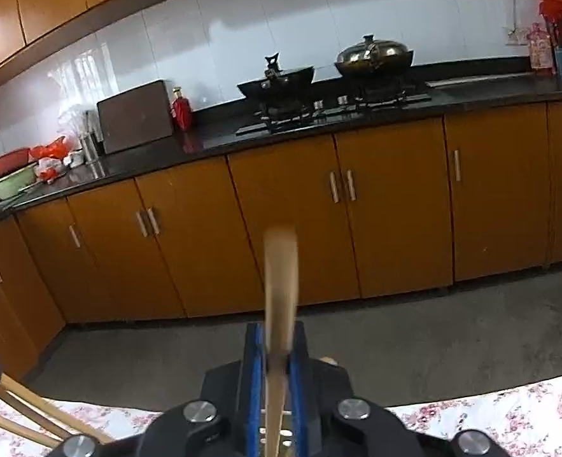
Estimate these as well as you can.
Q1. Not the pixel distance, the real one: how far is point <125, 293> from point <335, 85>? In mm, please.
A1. 1270 millimetres

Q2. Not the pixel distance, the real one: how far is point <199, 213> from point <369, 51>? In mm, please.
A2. 858 millimetres

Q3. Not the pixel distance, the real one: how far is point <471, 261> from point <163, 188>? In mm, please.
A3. 1182 millimetres

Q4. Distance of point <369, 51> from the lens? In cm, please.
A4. 128.2 centimetres

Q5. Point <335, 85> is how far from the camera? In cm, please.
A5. 153.0 centimetres

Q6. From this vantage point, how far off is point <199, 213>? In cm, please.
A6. 141.7 centimetres

